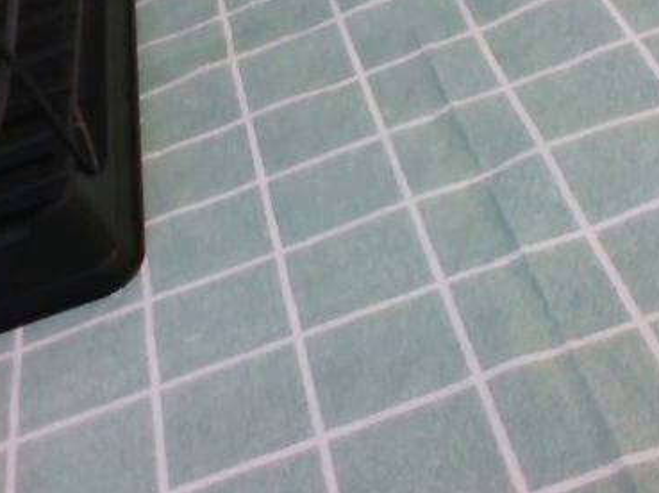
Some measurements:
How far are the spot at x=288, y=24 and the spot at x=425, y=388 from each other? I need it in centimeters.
Somewhere around 21.1 cm.
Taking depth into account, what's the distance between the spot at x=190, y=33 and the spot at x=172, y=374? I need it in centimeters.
approx 19.5 cm
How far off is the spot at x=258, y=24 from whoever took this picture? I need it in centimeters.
Around 49.0 cm.
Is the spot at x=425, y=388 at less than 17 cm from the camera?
No.
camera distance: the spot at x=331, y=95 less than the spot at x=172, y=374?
No.
